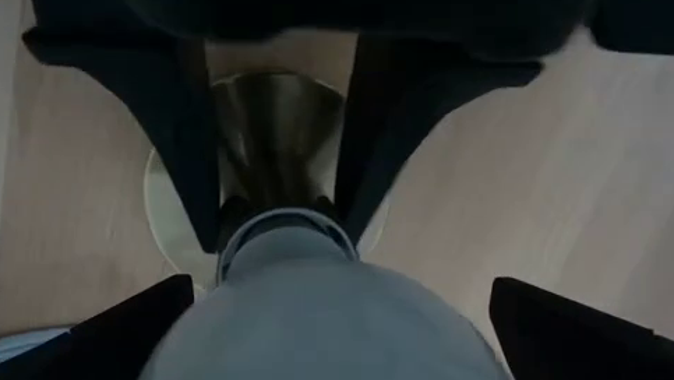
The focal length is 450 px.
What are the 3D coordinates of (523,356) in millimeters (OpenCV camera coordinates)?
(38, 34, 96)

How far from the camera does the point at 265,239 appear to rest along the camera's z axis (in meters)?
0.106

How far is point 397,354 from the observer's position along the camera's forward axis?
6.0 centimetres

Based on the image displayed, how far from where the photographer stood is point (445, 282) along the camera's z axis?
222 mm

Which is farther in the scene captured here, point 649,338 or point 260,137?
point 260,137

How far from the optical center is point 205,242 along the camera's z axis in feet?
0.453

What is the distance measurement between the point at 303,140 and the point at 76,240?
0.102 m

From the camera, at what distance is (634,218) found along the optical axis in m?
0.235

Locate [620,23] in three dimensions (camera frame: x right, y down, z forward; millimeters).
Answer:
(55, -32, 95)

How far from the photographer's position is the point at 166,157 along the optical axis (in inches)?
4.49

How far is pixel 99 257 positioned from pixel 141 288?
0.86 inches

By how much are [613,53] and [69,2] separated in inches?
8.19

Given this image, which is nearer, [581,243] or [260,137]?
[260,137]

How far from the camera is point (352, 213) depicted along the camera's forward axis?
13.4 centimetres

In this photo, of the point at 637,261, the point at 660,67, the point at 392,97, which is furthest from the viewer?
the point at 637,261

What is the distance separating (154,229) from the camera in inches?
7.15

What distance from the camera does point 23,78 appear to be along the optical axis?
15.6cm

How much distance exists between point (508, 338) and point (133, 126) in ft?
0.477

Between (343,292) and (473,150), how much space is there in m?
0.154

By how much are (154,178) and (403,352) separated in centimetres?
14.4

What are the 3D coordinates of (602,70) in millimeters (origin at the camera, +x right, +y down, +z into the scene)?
(112, -51, 207)

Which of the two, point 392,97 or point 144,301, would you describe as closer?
point 144,301

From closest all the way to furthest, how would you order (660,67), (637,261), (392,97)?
1. (392,97)
2. (660,67)
3. (637,261)
